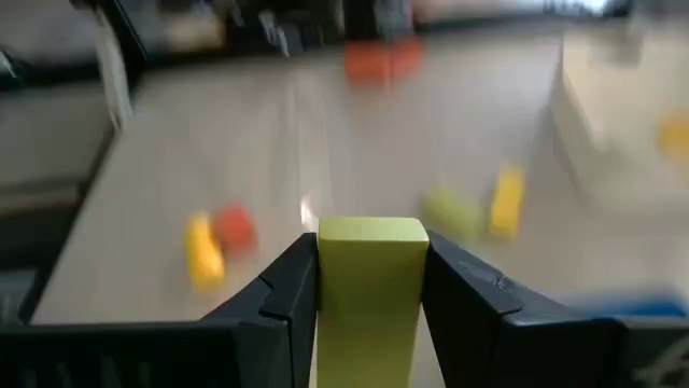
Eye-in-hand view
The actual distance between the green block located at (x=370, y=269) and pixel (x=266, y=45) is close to 54.1 centimeters.
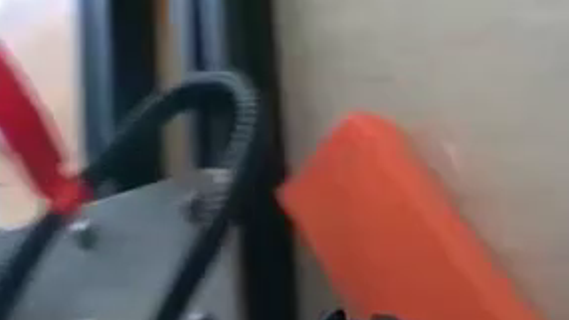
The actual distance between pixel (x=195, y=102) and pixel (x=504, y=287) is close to 8.6 centimeters.
